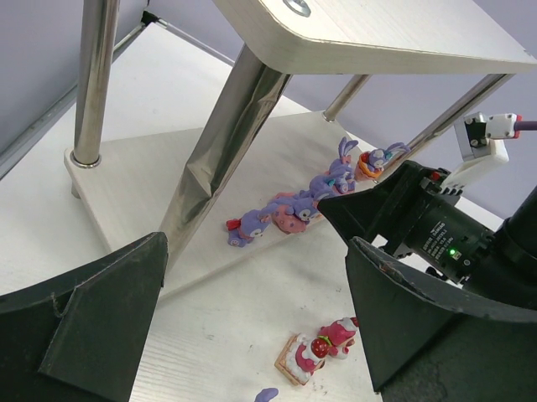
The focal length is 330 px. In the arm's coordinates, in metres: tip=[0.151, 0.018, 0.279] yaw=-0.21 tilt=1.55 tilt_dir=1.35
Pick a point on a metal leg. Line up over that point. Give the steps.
Metal leg: at (254, 87)
Spot straight below the gripper: (143, 362)
Gap right in the image ≈ -0.022 m (as if seen from straight overhead; perspective puts the point's pixel right of the landing spot)
Gap up in the image ≈ 0.047 m
Image right, in the arm's axes = (cos(yaw), sin(yaw)) = (cos(-0.21), sin(-0.21)) = (0.978, -0.208)
Image up, in the arm's axes = (-sin(yaw), cos(yaw)) = (0.208, 0.978)
Move = gap right · image right + gap up · image up = -0.022 · (0.978, -0.208) + 0.047 · (0.208, 0.978) = (-0.012, 0.051) m
Goal = tip + move = (0.151, 0.018) + (-0.012, 0.051) = (0.139, 0.069) m
Length of the move = √((-0.012)² + 0.051²) = 0.052 m
Already lined up (within 0.02 m)? 0.052 ≥ 0.02, so no
